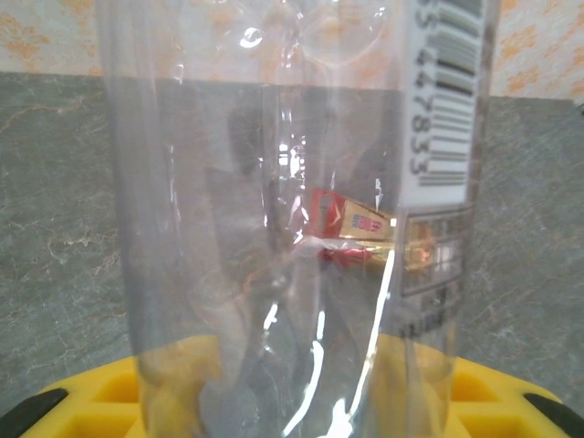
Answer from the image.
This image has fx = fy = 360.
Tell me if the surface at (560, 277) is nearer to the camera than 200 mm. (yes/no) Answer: no
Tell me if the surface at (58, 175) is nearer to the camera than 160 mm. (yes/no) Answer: no
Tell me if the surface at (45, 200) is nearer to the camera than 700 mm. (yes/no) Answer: yes
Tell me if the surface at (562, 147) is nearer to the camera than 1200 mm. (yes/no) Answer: yes
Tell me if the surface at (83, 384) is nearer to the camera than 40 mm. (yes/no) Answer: no
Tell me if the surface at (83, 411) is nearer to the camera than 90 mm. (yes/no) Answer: yes
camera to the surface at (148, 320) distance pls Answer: The depth of the surface at (148, 320) is 244 mm.
